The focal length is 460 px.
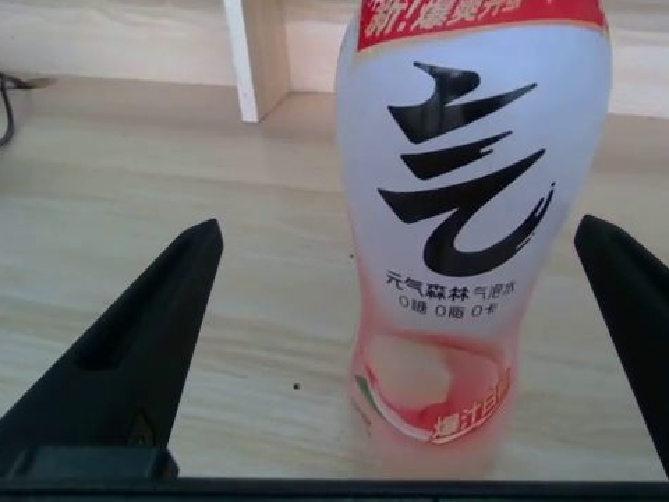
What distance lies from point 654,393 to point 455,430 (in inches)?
2.96

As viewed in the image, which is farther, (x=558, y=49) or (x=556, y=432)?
(x=556, y=432)

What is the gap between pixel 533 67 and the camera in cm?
8.2

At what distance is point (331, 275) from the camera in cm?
27.8

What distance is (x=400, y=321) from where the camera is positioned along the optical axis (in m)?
0.129

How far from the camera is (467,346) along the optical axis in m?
0.129

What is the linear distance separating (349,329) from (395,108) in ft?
0.555

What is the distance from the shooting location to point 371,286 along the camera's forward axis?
129 millimetres

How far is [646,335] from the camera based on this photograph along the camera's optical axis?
3.45 inches

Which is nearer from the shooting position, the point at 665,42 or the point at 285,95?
the point at 665,42

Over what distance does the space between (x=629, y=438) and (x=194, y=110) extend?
1.598ft

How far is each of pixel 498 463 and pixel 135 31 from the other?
619mm

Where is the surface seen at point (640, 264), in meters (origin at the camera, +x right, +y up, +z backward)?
(0.068, -0.003, -0.095)

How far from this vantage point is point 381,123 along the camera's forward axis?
0.095 meters

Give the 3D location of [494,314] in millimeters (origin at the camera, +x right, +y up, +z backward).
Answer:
(43, -17, -121)

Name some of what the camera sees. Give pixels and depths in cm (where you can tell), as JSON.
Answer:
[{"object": "drink bottle", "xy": [448, 239], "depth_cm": 10.4}, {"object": "table", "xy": [91, 307]}]

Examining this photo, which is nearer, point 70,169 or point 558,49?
point 558,49

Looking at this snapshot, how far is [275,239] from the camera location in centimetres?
31.0
